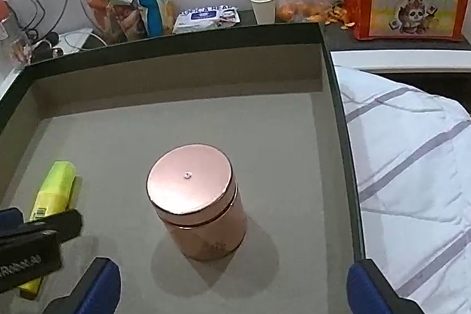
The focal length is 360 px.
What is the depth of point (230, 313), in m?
0.19
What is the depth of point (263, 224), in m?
0.22
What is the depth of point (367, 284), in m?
0.10
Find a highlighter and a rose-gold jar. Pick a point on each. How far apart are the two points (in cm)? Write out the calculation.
Highlighter: at (53, 199), depth ≈ 23.7 cm
Rose-gold jar: at (194, 196), depth ≈ 17.4 cm
Offset across the image ≈ 11.2 cm
Depth offset = 23.7 - 17.4 = 6.3 cm
Total distance = √(offset across the image² + depth offset²) = √(11.2² + 6.3²) = 12.9 cm
